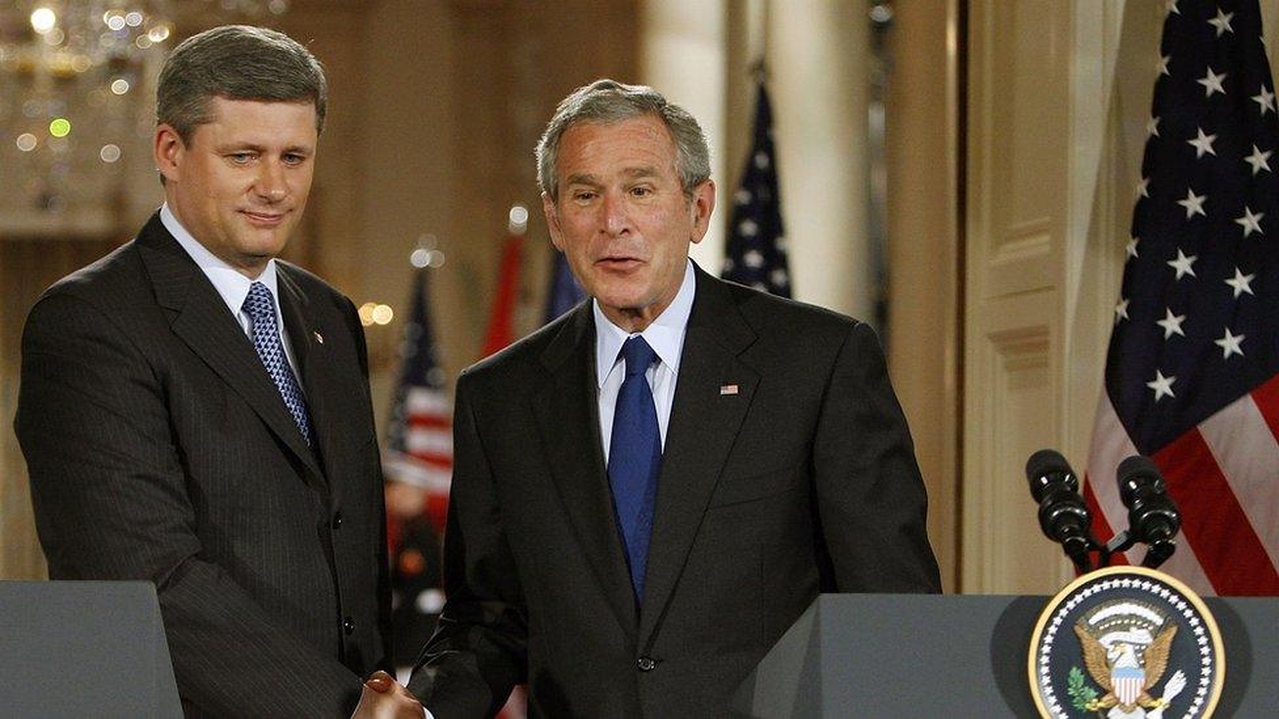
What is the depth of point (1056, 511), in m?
3.965
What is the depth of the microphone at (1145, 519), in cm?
395.1
